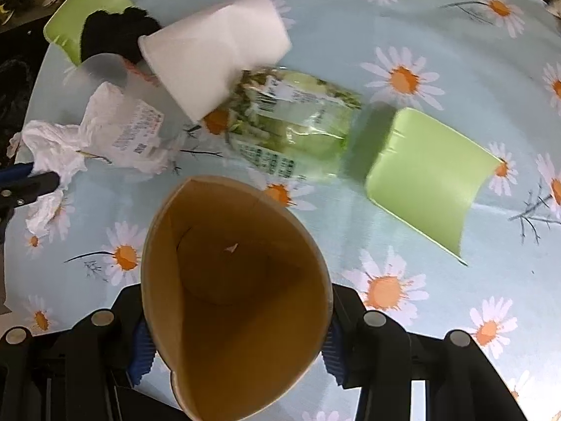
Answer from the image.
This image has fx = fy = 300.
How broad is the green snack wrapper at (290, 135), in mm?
83 millimeters.
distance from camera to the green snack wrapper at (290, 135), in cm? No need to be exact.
19 centimeters.
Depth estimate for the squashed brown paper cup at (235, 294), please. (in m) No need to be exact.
0.12 meters.
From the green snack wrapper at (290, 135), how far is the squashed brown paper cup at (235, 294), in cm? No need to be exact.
11 centimeters.
